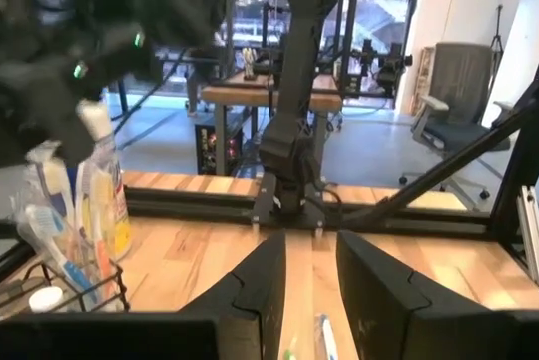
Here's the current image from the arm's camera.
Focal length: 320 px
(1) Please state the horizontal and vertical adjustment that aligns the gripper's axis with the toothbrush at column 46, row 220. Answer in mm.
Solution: Left 182 mm and down 48 mm
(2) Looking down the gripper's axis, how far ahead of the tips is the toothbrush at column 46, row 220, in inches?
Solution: 4.3 in
